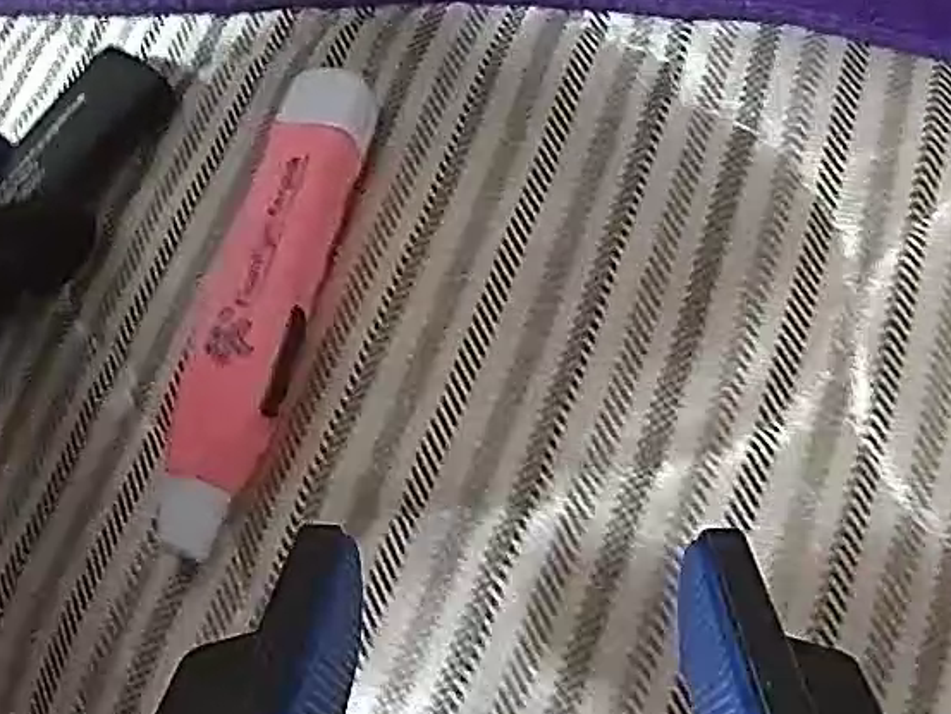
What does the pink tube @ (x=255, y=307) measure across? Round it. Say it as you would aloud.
two centimetres
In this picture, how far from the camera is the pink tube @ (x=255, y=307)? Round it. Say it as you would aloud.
seventeen centimetres
